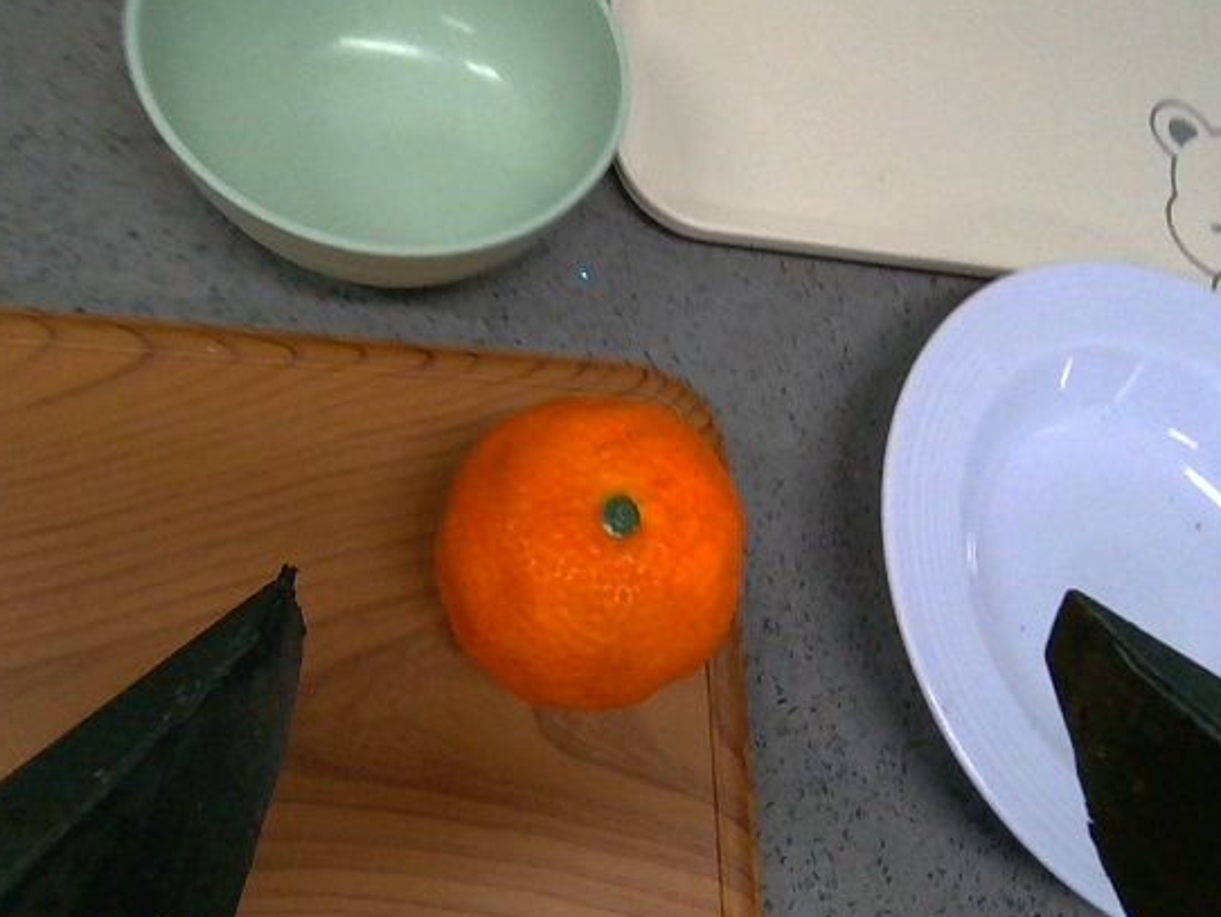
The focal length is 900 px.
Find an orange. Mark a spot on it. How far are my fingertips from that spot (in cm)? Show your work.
Where the fingertips would meet: pixel (675, 618), depth ~ 10.2 cm
Orange: pixel (591, 555), depth ~ 18.2 cm
Forward = object depth - fingertip depth = 18.2 - 10.2 = 8.0 cm
Right of the fingertips ~ -0.9 cm
Down from the fingertips ~ 0.2 cm
Distance = sqrt(forward**2 + right**2 + down**2) = sqrt(8.0**2 + (-0.9)**2 + 0.2**2) = 8.1 cm
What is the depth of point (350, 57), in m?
0.29
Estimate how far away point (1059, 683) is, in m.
0.10
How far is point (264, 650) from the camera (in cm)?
8.9
